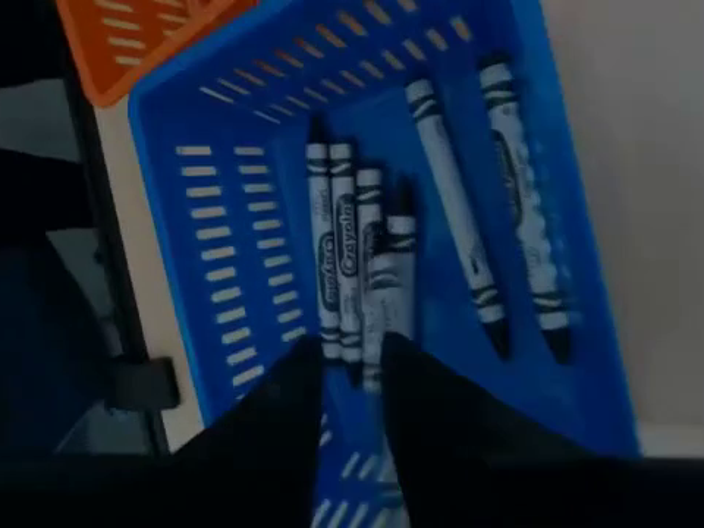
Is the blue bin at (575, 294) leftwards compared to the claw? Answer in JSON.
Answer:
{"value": false}
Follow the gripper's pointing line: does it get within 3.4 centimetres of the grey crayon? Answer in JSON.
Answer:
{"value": true}
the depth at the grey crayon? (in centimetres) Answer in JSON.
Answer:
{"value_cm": 16.4}
